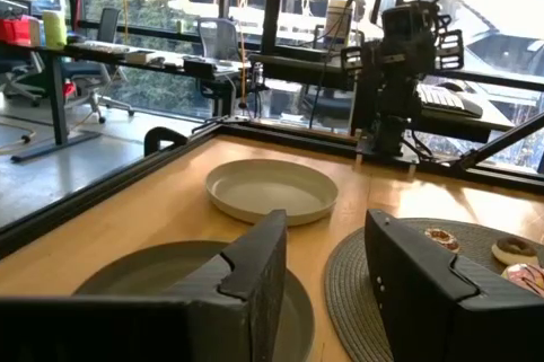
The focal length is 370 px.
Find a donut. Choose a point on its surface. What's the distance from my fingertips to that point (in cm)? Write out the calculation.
Where the fingertips would meet: at (329, 226), depth ≈ 11.0 cm
Donut: at (511, 249), depth ≈ 44.0 cm
Forward = object depth - fingertip depth = 44.0 - 11.0 = 33.0 cm
Right of the fingertips ≈ 25.2 cm
Down from the fingertips ≈ 8.6 cm
Straight-line distance = √(forward² + right² + down²) = √(33.0² + 25.2² + 8.6²) = 42.4 cm
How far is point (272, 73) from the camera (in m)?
1.283
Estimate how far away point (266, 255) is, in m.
0.073
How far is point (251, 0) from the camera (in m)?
3.062
